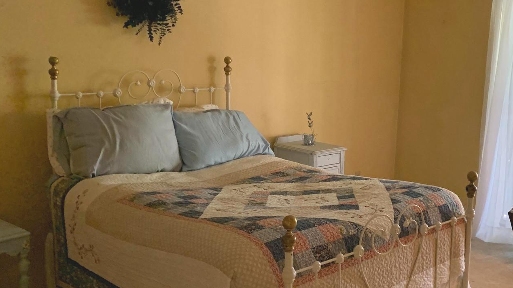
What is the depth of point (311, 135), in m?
4.867
